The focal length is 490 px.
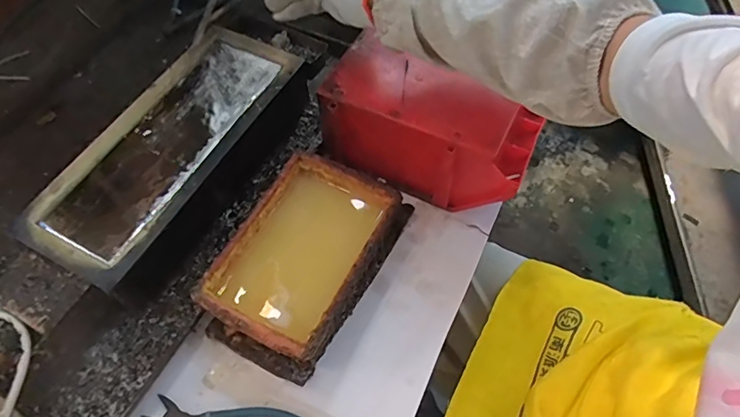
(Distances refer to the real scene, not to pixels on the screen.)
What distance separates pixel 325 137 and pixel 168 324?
27.4 centimetres

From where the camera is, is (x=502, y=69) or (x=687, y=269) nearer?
(x=502, y=69)

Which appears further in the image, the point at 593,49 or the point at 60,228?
the point at 60,228

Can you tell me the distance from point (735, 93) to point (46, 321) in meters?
0.547

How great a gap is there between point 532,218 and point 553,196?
0.354 feet

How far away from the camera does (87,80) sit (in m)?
0.702

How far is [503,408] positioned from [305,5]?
482 millimetres

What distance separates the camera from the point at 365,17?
1.535ft

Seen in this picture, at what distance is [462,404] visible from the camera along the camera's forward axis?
1.712 feet

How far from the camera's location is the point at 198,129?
0.549m

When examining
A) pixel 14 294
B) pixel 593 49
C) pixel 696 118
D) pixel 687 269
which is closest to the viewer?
pixel 696 118

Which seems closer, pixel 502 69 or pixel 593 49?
pixel 593 49

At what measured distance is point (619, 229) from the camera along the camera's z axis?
1.473 m

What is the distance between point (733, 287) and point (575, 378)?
979 mm

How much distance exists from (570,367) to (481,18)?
13.74 inches

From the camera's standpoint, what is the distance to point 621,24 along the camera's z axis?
0.336 metres

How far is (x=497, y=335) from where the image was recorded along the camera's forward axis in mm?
571

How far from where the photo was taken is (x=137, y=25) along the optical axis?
2.471 ft

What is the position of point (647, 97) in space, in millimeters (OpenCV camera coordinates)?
(170, -69, 302)

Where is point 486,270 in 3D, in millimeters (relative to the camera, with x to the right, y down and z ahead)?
(159, 84, 668)

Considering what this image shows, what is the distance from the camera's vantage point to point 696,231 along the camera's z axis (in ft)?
4.176

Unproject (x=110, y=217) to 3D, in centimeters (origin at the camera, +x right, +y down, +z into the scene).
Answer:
(-26.2, 0.9, 49.6)

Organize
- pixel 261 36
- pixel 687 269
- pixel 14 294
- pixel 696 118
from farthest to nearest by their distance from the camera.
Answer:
1. pixel 687 269
2. pixel 261 36
3. pixel 14 294
4. pixel 696 118
